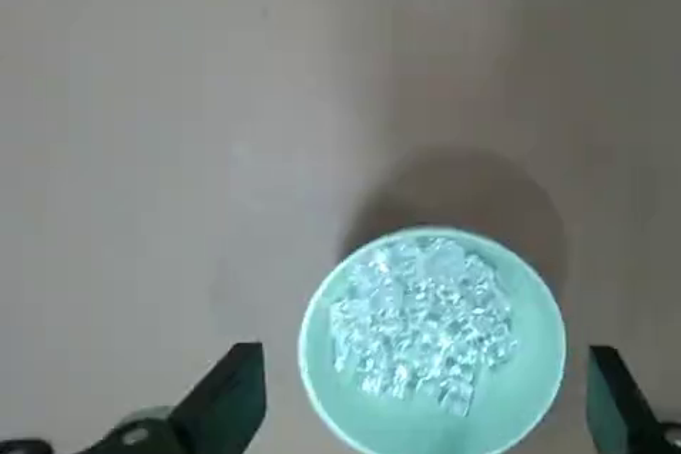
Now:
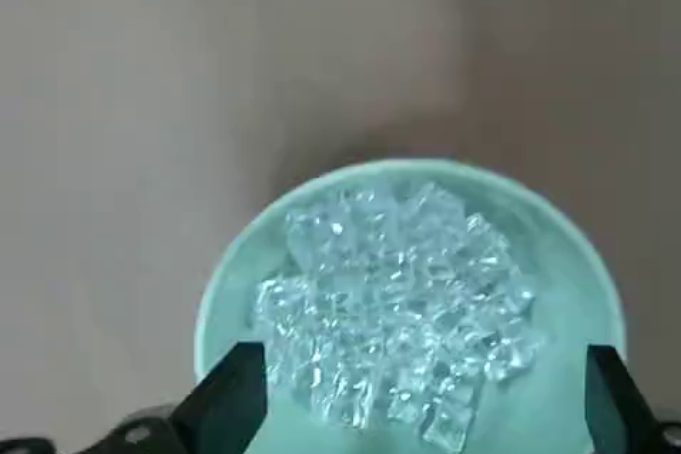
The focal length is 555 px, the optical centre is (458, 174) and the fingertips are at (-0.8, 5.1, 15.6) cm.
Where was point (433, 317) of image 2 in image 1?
[445, 324]
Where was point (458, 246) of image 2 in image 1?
[460, 278]
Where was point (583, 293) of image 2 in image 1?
[541, 311]
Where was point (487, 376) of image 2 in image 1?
[483, 363]
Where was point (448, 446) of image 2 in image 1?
[457, 410]
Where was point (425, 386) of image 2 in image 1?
[440, 371]
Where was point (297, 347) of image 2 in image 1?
[356, 345]
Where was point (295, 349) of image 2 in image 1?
[355, 346]
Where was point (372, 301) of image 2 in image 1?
[404, 314]
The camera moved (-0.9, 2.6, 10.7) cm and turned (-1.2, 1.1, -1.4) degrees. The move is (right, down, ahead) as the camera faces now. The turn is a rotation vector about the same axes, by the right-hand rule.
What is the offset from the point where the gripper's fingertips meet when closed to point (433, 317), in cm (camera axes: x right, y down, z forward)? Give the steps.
Match in image 1: (445, 324)
Lens distortion: small
Corrected for the turn = (445, 324) rotated by (1.2, -1.1, 1.4) degrees = (431, 311)
Parallax in y = 311 - 317 = -6 px, too small to triangulate
Depth ≈ 20.8 cm
Right of the camera = (x - centre x) * depth / focal length = (433 - 458) * 20.8 / 555 = -0.9 cm
Down from the camera = (y - centre y) * depth / focal length = (317 - 174) * 20.8 / 555 = 5.4 cm
From the fingertips = (right, down, depth) - fingertips = (-0.9, 5.4, 20.8) - (-0.8, 5.1, 15.6) = (-0.1, 0.3, 5.2) cm
Between the fingers? no
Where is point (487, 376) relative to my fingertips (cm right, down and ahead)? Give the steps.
Match in image 1: (483, 363)
Lens distortion: small, but the parallax is too slight for a reliable depth
Depth ≈ 21.1 cm
Right of the camera = (x - centre x) * depth / focal length = (487 - 458) * 21.1 / 555 = 1.1 cm
Down from the camera = (y - centre y) * depth / focal length = (376 - 174) * 21.1 / 555 = 7.7 cm
From the fingertips = (right, down, depth) - fingertips = (1.1, 7.7, 21.1) - (-0.8, 5.1, 15.6) = (1.9, 2.6, 5.5) cm
Between the fingers? no
